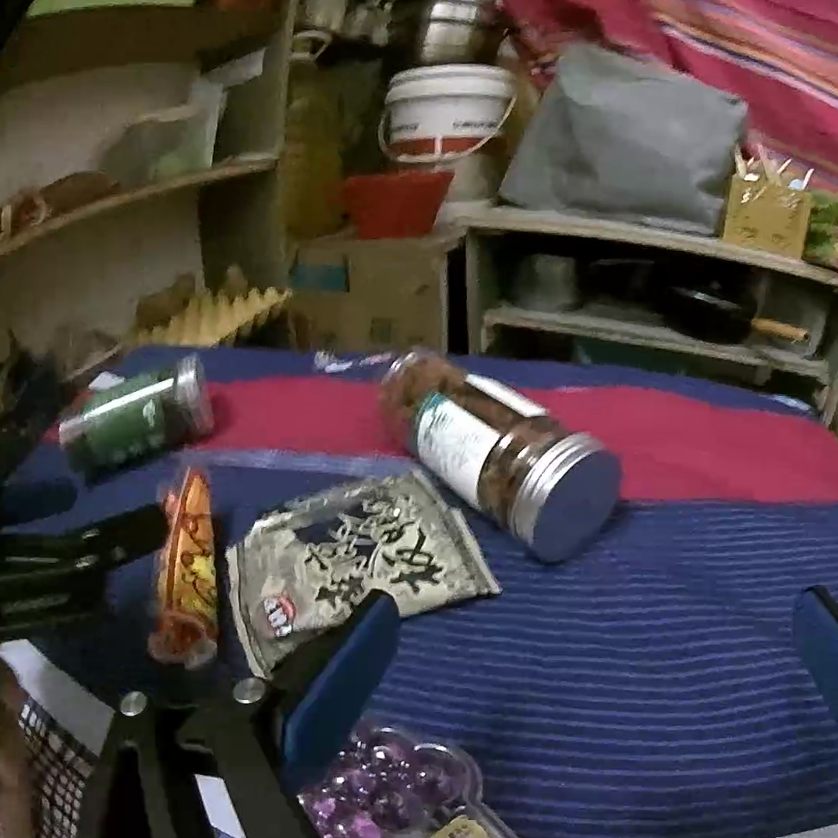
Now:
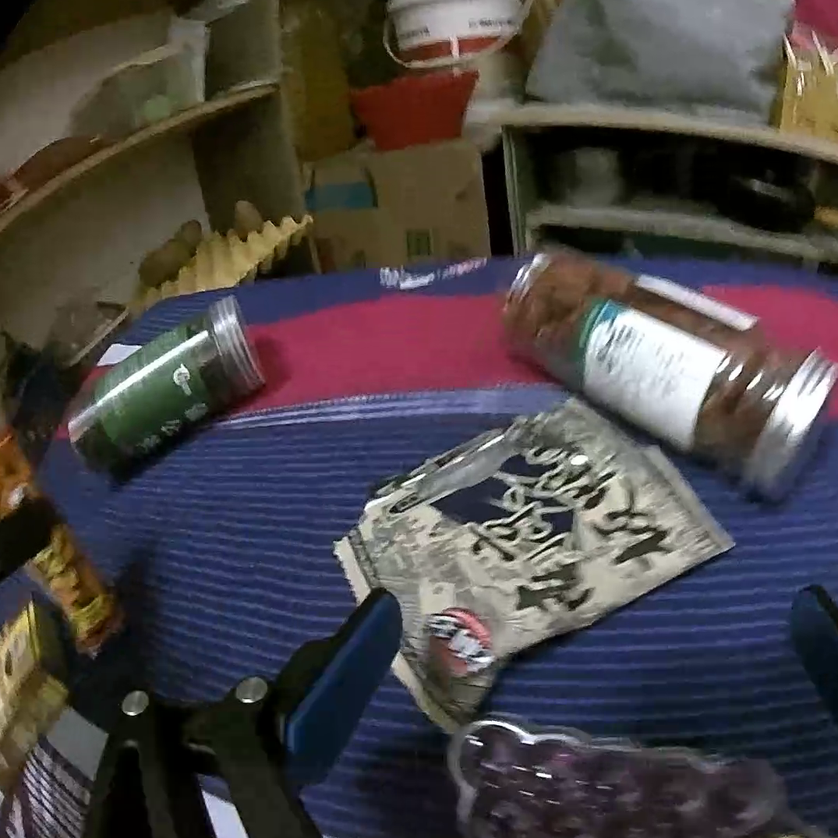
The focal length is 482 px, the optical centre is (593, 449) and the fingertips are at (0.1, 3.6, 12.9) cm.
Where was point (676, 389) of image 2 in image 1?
[466, 462]
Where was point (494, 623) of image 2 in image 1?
[299, 607]
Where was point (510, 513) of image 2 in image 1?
[337, 540]
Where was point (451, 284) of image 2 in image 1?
[363, 371]
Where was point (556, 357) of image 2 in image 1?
[408, 436]
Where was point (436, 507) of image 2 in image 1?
[295, 531]
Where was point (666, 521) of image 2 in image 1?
[443, 561]
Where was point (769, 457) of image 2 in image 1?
[523, 519]
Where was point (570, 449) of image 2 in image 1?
[392, 502]
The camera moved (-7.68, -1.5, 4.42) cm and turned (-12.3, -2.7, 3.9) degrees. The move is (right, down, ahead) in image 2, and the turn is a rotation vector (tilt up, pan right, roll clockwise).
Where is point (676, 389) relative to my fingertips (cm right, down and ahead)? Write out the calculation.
In image 1: (466, 462)
Lens distortion: small
Corrected for the turn = (466, 462) rotated by (12.3, 2.7, -3.9) degrees = (486, 366)
Parallax in x = 486 − 676 = -190 px
Pixels from centre = 486 − 593 = -107 px
Depth = (focal length × move right − pixels from centre × move ahead) / parallax = (482 × (-7.68) − (-107) × 4.42) / (-190) = (-3701.76 − (-472.94)) / (-190) = -3228.82 / (-190) = 17.0 cm
Right of the camera = (x − centre x) × depth / focal length = (676 − 593) × 17.0 / 482 = 2.9 cm
Down from the camera = (y − centre y) × depth / focal length = (389 − 449) × 17.0 / 482 = -2.1 cm
Offset = (right, down, depth) − fingertips = (2.9, -2.1, 17.0) − (0.1, 3.6, 12.9) = (2.8, -5.7, 4.1) cm
Between the fingers? no
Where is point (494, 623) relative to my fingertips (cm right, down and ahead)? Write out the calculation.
In image 1: (299, 607)
Lens distortion: too large to triangulate
Estimated depth ≈ 12.8 cm
Right of the camera ≈ -2.8 cm
Down from the camera ≈ 4.9 cm
Offset = (right, down, depth) − fingertips = (-2.8, 4.9, 12.8) − (0.1, 3.6, 12.9) = (-2.9, 1.3, -0.1) cm
Between the fingers? maybe
